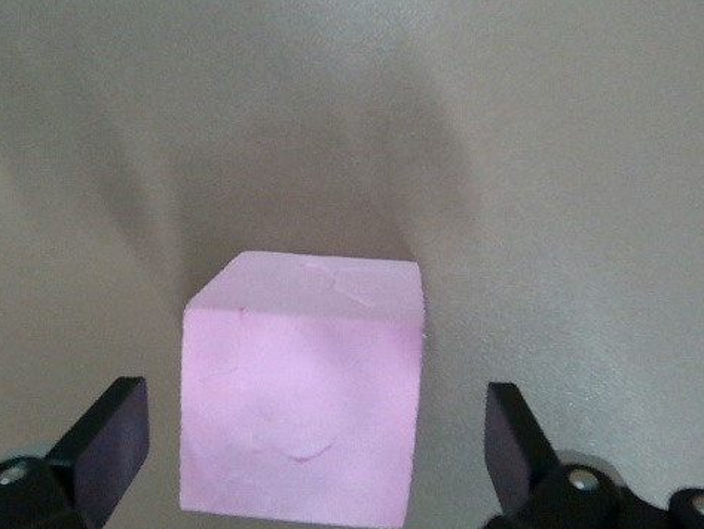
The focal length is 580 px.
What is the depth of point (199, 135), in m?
0.204
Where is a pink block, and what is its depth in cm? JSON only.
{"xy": [300, 369], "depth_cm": 15.1}
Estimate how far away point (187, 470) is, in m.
0.158
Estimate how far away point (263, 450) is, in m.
0.156
